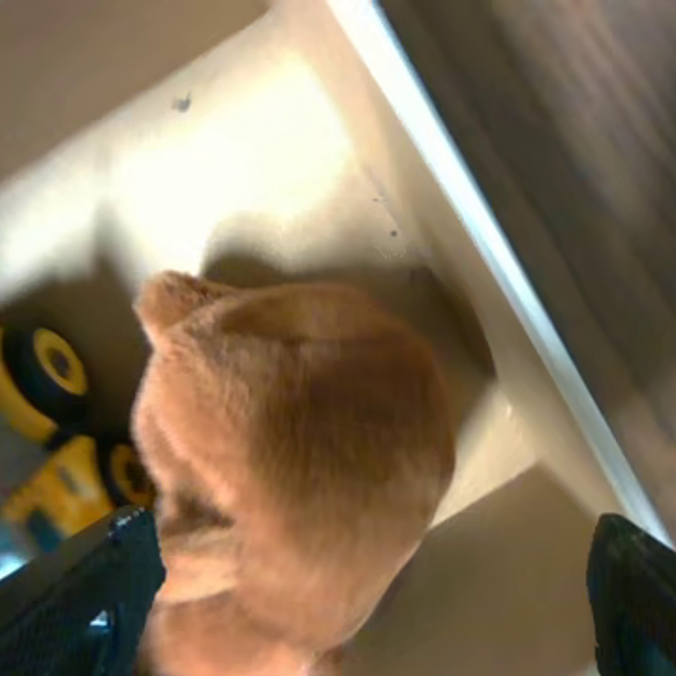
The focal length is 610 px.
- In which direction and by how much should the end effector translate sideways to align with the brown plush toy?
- Left 1.6 cm.
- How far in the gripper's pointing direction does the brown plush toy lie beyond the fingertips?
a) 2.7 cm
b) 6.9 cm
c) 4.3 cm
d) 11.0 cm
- c
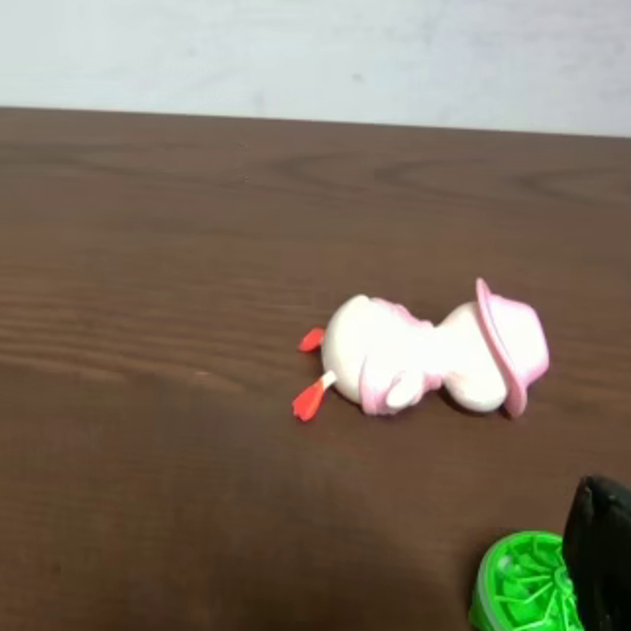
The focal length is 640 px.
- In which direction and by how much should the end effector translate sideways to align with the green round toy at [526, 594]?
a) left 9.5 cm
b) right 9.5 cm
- b
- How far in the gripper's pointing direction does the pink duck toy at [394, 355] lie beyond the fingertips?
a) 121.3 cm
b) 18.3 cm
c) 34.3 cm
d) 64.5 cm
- b
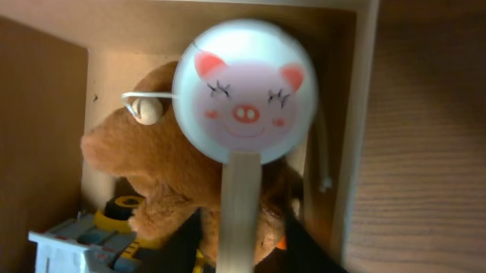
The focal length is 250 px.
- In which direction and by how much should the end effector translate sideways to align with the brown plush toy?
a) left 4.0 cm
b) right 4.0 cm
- a
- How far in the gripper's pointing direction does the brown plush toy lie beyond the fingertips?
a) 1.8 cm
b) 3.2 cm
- a
